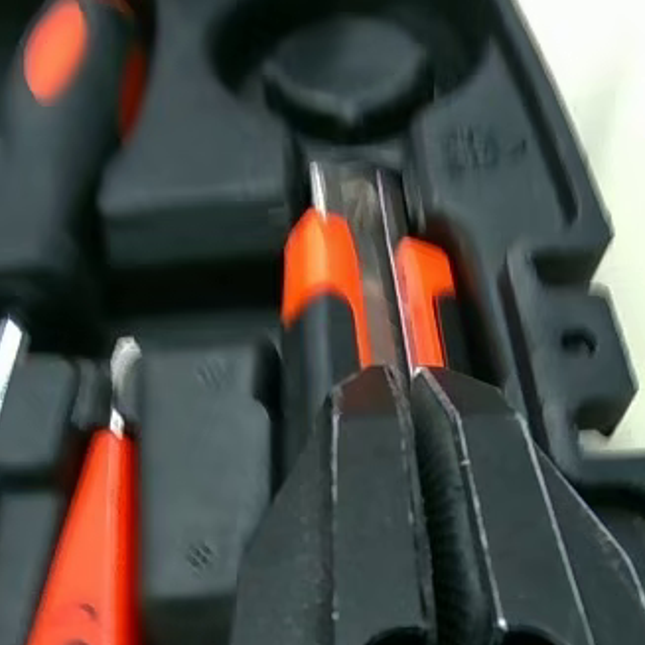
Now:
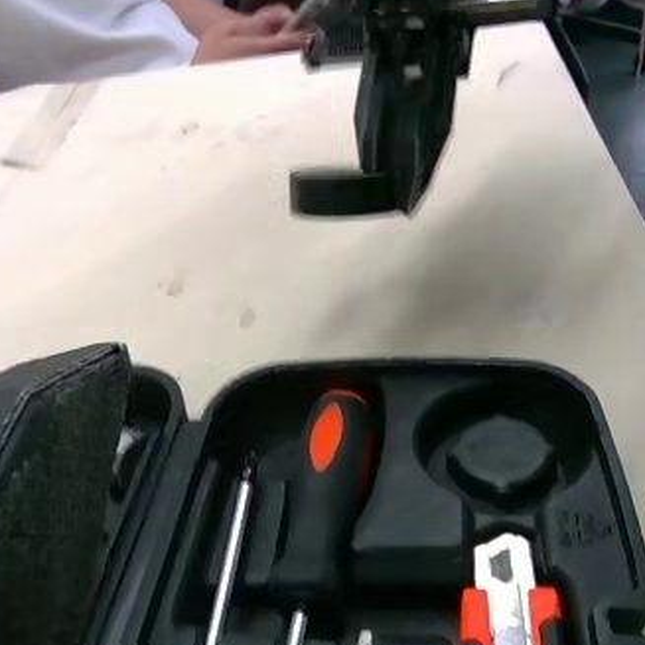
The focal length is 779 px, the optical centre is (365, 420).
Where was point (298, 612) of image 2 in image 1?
[9, 321]
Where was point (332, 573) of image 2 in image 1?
[65, 250]
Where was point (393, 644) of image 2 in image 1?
[168, 350]
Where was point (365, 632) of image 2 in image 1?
[124, 340]
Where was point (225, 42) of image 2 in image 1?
out of view
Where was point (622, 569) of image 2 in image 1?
[547, 199]
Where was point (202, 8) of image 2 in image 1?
out of view
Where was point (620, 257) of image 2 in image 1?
out of view
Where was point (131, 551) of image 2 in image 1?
out of view
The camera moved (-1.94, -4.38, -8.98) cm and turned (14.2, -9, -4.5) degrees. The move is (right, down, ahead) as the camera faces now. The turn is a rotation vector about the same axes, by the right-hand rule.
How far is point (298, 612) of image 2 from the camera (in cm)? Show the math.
In image 1: (9, 321)
Lens distortion: small
With the camera's turn undone = (9, 321) rotated by (-14.2, 9, 4.5) degrees = (150, 494)
Disparity in x = 150 - 298 = -148 px
Pixels from centre = 150 - 365 = -215 px
Depth = (focal length · move right - pixels from centre · move ahead) / disparity = (779 · (-1.94) - (-215) · (-8.98)) / (-148) = (-1511.26 - 1930.7) / (-148) = -3441.96 / (-148) = 23.3 cm
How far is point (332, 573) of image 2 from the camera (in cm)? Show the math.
In image 1: (65, 250)
Lens distortion: small
With the camera's turn undone = (65, 250) rotated by (-14.2, 9, 4.5) degrees = (210, 432)
Disparity in y = 432 - 573 = -141 px
Pixels from centre = 432 - 420 = 12 px
Depth = (focal length · move down - pixels from centre · move ahead) / disparity = (779 · (-4.38) - 12 · (-8.98)) / (-141) = (-3412.02 - (-107.76)) / (-141) = -3304.26 / (-141) = 23.4 cm
